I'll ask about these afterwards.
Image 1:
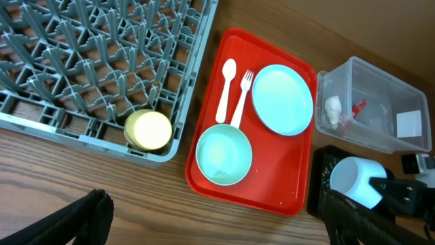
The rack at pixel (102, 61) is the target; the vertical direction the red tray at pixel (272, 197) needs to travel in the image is up.
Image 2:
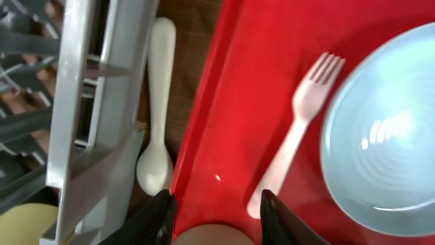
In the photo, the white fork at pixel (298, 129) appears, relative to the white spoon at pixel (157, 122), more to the right.
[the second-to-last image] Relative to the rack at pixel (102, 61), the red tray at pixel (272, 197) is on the right in the image.
